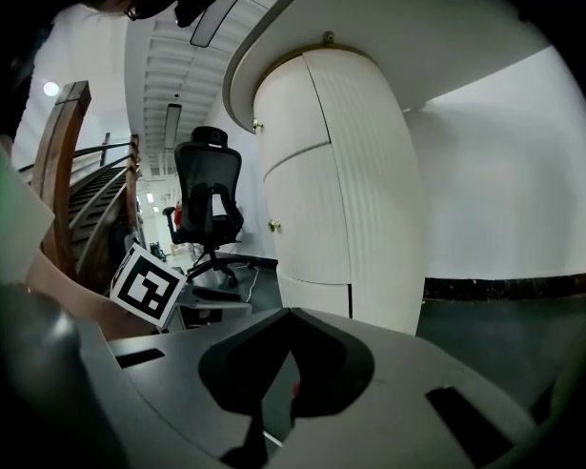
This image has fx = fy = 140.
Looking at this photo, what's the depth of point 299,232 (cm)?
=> About 25.0cm.
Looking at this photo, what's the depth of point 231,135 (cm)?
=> About 139.6cm.
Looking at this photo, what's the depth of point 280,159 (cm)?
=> About 24.4cm.
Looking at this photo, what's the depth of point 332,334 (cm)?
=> About 6.8cm.
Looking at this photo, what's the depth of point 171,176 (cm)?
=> About 347.3cm.
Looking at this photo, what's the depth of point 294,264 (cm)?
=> About 27.0cm.
